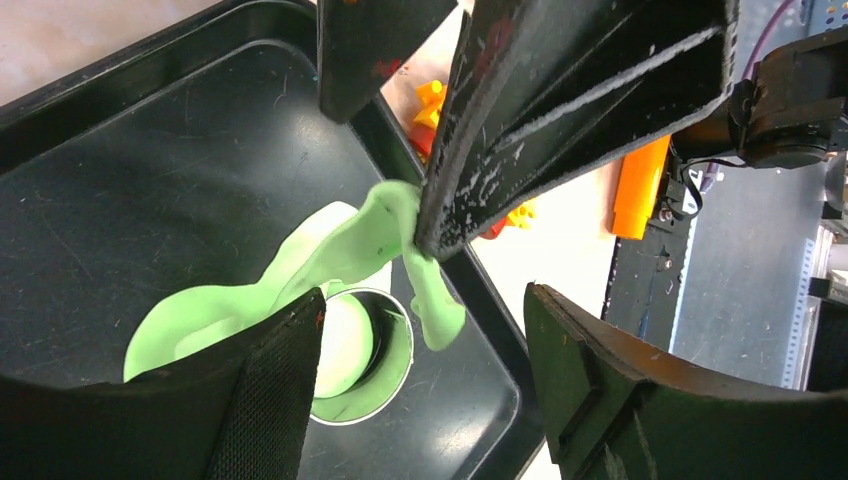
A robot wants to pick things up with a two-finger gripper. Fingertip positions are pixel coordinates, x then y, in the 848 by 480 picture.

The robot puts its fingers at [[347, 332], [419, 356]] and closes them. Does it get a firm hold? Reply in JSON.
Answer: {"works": true}

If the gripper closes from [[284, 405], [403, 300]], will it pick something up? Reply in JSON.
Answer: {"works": true}

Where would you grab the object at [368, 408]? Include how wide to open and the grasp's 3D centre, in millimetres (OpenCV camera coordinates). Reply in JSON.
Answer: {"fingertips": [[312, 423], [398, 289]], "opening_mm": 88, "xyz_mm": [-42, 65, 248]}

